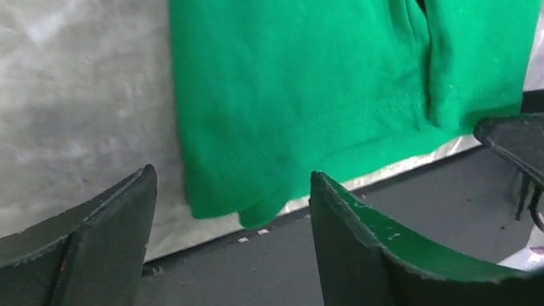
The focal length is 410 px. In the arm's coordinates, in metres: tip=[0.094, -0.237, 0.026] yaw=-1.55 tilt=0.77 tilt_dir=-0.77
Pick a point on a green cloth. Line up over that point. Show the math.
Green cloth: pixel (315, 65)
Going straight down, the gripper lands at: (215, 167)
Offset right in the picture ≈ 0.048 m
Offset up in the picture ≈ 0.034 m
Picture right, in the arm's axes = (cos(yaw), sin(yaw)) = (cos(-1.55), sin(-1.55)) = (0.021, -1.000)
Picture up, in the arm's axes = (-sin(yaw), cos(yaw)) = (1.000, 0.021)
Move = offset right × picture right + offset up × picture up = 0.048 × (0.021, -1.000) + 0.034 × (1.000, 0.021) = (0.035, -0.047) m
Target = tip + move = (0.094, -0.237) + (0.035, -0.047) = (0.129, -0.284) m
Distance to move = √(0.035² + (-0.047)²) = 0.059 m
Lined up already (within 0.02 m)? 0.059 ≥ 0.02, so no
